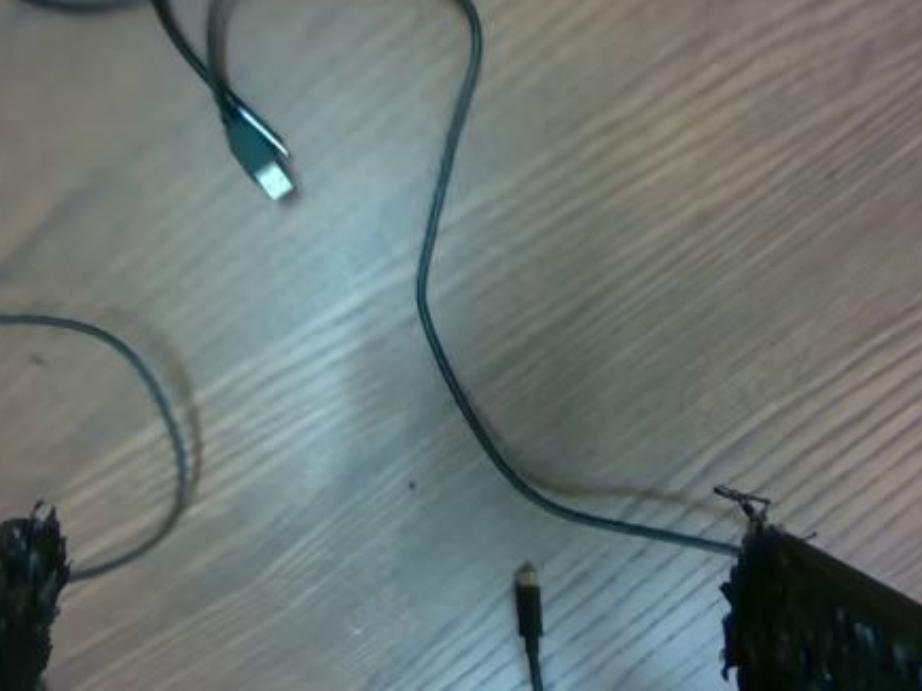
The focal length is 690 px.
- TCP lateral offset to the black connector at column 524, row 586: Right by 58 mm
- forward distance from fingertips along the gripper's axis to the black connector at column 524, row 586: 175 mm
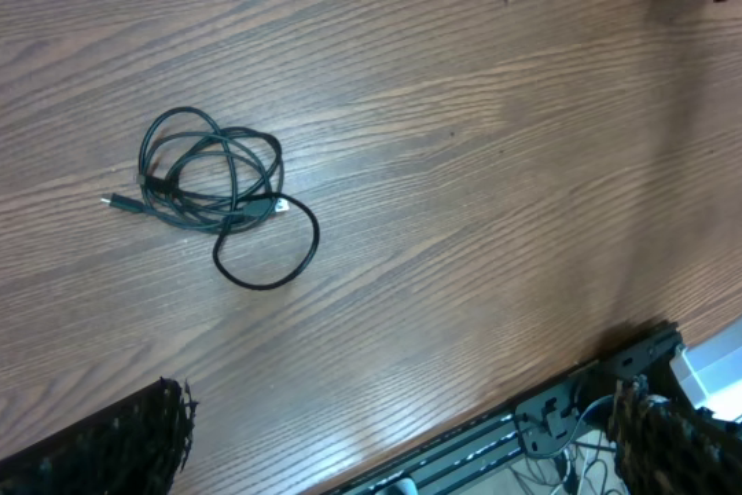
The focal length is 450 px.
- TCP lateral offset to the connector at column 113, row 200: Left by 262 mm
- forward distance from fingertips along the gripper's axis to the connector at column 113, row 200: 303 mm
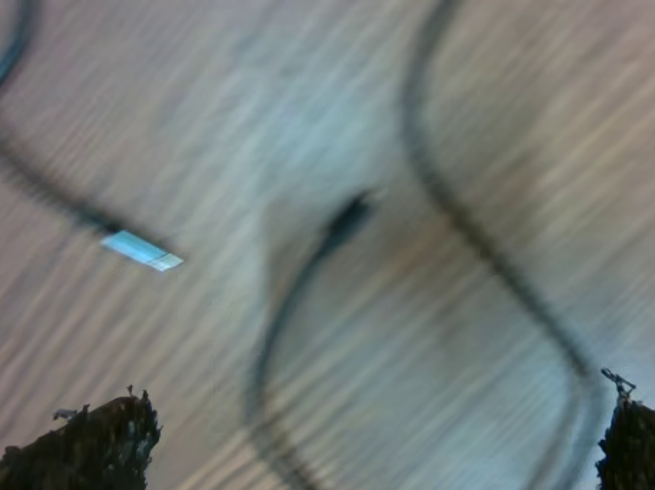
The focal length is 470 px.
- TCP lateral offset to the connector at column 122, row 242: Left by 118 mm
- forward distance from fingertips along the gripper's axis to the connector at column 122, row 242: 117 mm
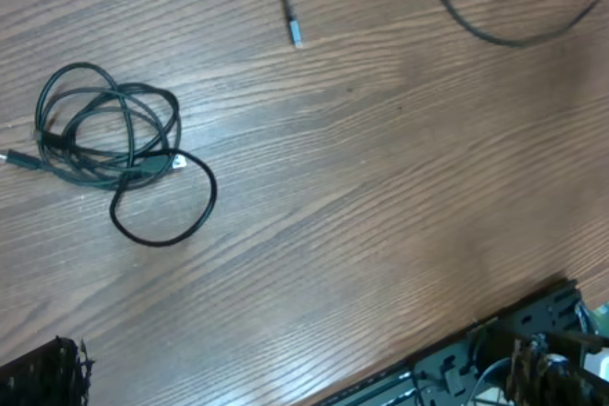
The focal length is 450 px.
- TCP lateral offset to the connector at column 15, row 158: Left by 257 mm
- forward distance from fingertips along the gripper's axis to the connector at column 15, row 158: 304 mm
